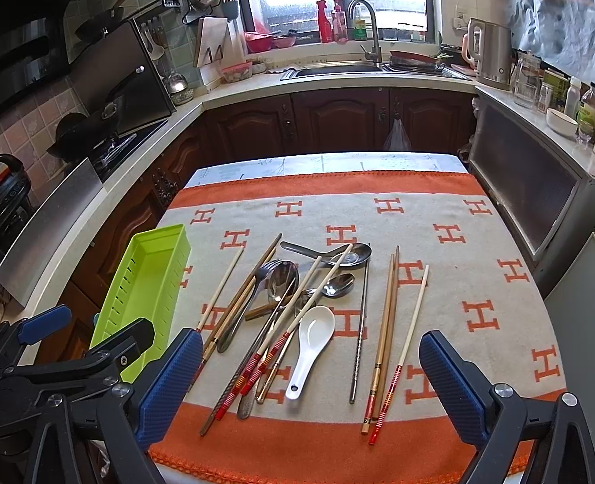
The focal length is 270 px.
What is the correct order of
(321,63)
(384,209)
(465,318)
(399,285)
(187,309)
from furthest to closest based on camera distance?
1. (321,63)
2. (384,209)
3. (187,309)
4. (399,285)
5. (465,318)

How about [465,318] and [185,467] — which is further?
[465,318]

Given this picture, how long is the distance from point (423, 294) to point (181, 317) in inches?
13.05

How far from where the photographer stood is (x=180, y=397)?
0.086m

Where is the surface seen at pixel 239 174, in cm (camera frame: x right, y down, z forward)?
(-13.7, -15.9, 61.1)

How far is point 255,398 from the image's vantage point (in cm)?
25.5

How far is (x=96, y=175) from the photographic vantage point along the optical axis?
499 mm

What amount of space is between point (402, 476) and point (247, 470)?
6.08 inches

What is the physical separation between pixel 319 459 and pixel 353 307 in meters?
0.184

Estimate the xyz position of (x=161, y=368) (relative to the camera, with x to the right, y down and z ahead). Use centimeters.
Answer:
(-5.0, 4.5, 8.1)

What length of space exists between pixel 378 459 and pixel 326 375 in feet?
0.359

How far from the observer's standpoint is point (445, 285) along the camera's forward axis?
1.037ft

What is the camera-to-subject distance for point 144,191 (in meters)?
0.642

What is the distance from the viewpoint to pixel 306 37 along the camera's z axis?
1.189 meters

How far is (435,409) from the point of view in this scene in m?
0.211

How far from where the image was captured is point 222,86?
1.102 meters

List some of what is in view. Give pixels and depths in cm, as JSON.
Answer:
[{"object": "cabinet", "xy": [532, 195], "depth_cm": 55.3}, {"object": "white ceramic spoon", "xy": [310, 347], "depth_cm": 28.3}]
